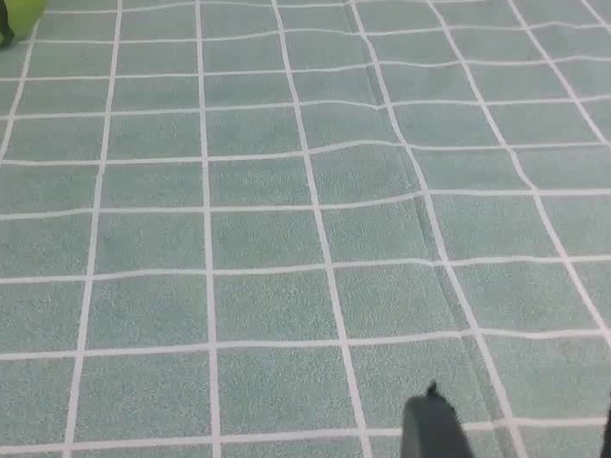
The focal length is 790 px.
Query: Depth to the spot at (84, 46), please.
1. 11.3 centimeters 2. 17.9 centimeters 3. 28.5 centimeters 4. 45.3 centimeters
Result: 4. 45.3 centimeters
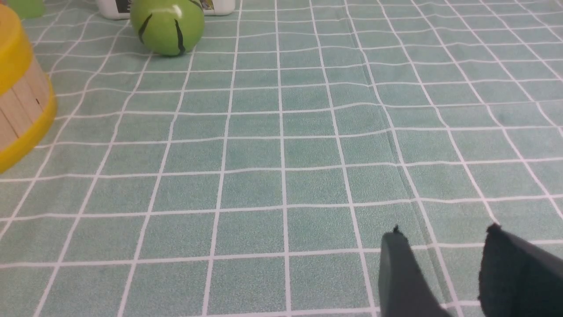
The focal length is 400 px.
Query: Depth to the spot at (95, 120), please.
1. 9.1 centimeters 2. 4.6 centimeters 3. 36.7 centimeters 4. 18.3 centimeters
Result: 3. 36.7 centimeters
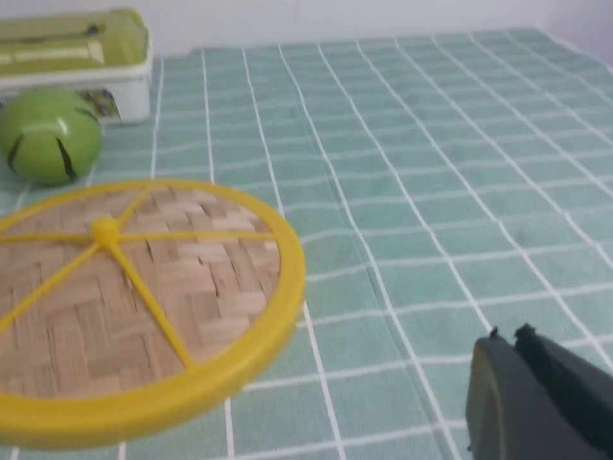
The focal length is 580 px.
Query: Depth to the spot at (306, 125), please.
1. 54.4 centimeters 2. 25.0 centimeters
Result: 1. 54.4 centimeters
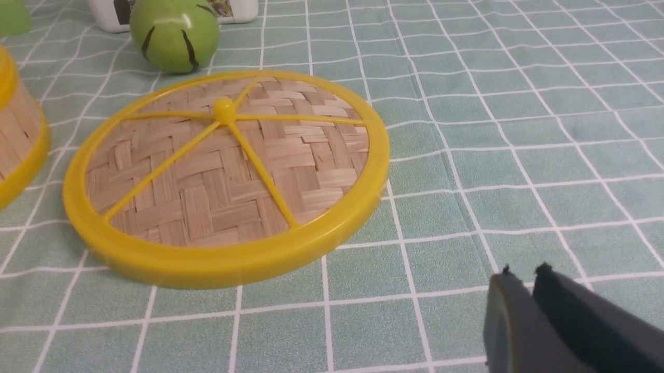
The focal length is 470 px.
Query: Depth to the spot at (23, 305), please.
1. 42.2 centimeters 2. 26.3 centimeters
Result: 2. 26.3 centimeters
